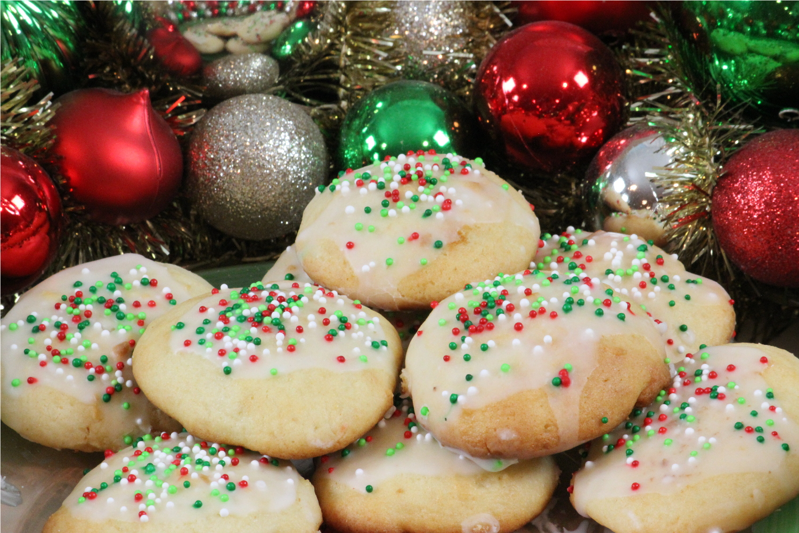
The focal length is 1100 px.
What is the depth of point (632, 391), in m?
0.27
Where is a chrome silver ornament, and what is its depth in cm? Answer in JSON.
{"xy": [628, 183], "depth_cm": 33.6}
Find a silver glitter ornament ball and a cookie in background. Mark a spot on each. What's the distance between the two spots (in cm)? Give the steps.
Silver glitter ornament ball: at (255, 166), depth ≈ 36.1 cm
Cookie in background: at (415, 229), depth ≈ 30.6 cm
Difference across the image ≈ 5.6 cm
Depth difference = 36.1 - 30.6 = 5.5 cm
Total distance = √(difference across the image² + depth difference²) = √(5.6² + 5.5²) = 7.8 cm
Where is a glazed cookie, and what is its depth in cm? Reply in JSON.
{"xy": [272, 368], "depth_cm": 28.0}
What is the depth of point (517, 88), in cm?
34.8
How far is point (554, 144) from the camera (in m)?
0.36
